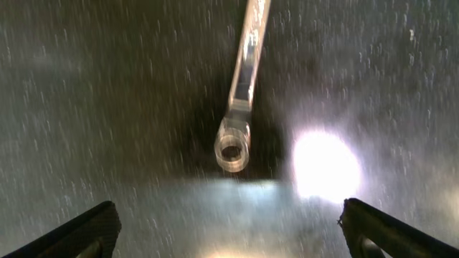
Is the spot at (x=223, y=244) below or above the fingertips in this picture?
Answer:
Below.
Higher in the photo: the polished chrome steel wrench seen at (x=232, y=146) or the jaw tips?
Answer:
The polished chrome steel wrench seen at (x=232, y=146).
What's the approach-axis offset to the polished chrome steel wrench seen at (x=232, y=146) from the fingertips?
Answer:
0.065m.
